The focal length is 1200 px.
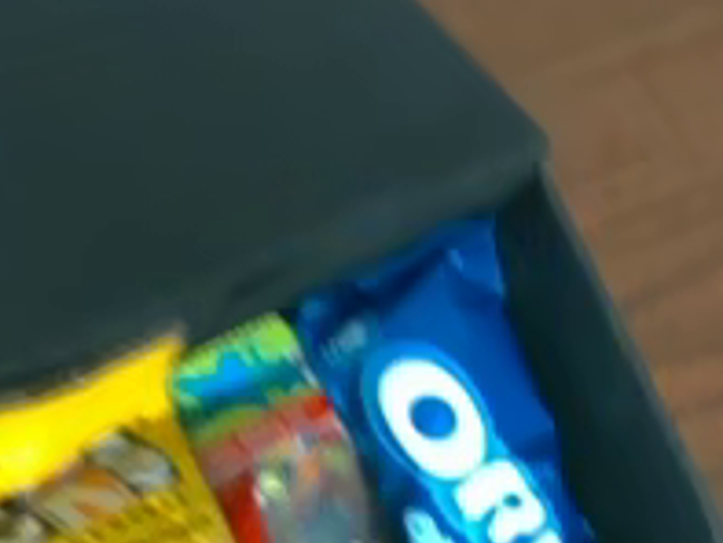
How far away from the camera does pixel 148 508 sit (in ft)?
0.805

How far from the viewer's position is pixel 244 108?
11.05 inches

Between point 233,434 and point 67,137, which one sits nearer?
point 67,137

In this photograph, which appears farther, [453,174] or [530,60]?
[530,60]

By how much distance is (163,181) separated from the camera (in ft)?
0.874

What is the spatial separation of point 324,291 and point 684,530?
0.098 meters

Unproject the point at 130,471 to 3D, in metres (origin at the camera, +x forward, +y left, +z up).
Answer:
(0.252, 0.050, -0.043)

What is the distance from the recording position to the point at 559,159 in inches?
14.59

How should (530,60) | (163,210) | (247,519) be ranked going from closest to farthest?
(163,210) → (247,519) → (530,60)

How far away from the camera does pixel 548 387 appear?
298 mm

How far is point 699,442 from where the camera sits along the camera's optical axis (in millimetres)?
358

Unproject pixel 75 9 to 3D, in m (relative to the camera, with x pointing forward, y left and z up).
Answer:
(0.300, 0.073, 0.067)

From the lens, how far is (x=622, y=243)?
36.9cm

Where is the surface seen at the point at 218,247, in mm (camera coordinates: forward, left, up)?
(256, 31, 5)

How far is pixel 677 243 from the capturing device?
0.373 meters

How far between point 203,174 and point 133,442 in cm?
6.2

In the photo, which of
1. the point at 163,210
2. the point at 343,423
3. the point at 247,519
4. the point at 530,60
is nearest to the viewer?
the point at 163,210

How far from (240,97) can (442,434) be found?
93mm

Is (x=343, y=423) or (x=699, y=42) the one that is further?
(x=699, y=42)

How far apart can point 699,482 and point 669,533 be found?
0.057 feet

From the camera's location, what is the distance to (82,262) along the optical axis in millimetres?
251

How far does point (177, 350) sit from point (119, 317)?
2.2 centimetres

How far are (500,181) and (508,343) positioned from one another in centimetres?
4.4
